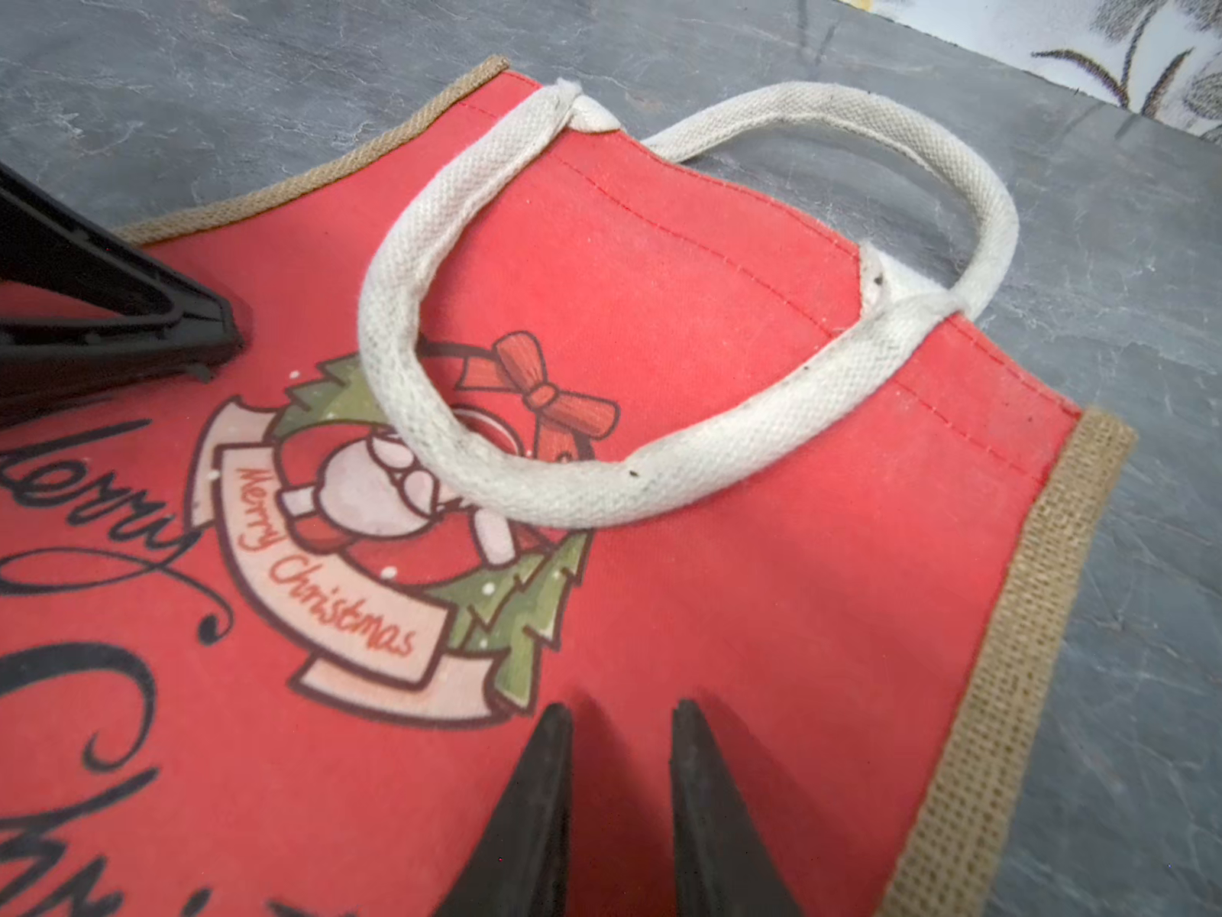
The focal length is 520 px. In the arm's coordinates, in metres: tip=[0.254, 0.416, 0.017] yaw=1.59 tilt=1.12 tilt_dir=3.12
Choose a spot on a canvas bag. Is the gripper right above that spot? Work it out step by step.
Canvas bag: pixel (241, 606)
Going straight down, the gripper lands at: (616, 740)
Gap right in the image ≈ -0.077 m
Gap up in the image ≈ 0.020 m
Image right, in the arm's axes = (cos(yaw), sin(yaw)) = (cos(1.59), sin(1.59)) = (-0.019, 1.000)
Image up, in the arm's axes = (-sin(yaw), cos(yaw)) = (-1.000, -0.019)
Move = gap right × image right + gap up × image up = -0.077 × (-0.019, 1.000) + 0.020 × (-1.000, -0.019) = (-0.019, -0.077) m
New position = tip + move = (0.254, 0.416) + (-0.019, -0.077) = (0.235, 0.339) m
Distance to move = √((-0.019)² + (-0.077)²) = 0.079 m
Lined up (within 0.02 m)? 0.079 ≥ 0.02, so no
